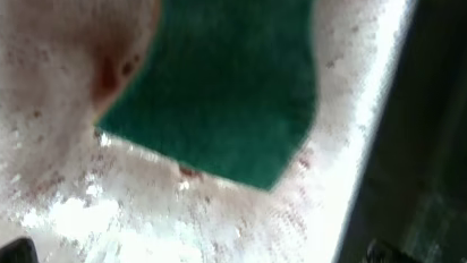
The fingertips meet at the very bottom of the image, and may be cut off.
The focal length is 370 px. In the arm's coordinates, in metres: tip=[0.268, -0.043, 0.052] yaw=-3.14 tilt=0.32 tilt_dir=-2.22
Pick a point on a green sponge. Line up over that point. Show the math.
Green sponge: at (214, 107)
Going straight down, the gripper lands at: (174, 189)
Offset right in the picture ~ 0.011 m
Offset up in the picture ~ 0.035 m
Picture right, in the arm's axes = (cos(yaw), sin(yaw)) = (cos(-3.14), sin(-3.14)) = (-1.000, -0.002)
Picture up, in the arm's axes = (-sin(yaw), cos(yaw)) = (0.002, -1.000)
Move = offset right * picture right + offset up * picture up = 0.011 * (-1.000, -0.002) + 0.035 * (0.002, -1.000) = (-0.011, -0.035) m
Target = tip + move = (0.268, -0.043) + (-0.011, -0.035) = (0.257, -0.078) m
Length of the move = sqrt((-0.011)**2 + (-0.035)**2) = 0.037 m
Already lined up (within 0.02 m)? 0.037 >= 0.02, so no
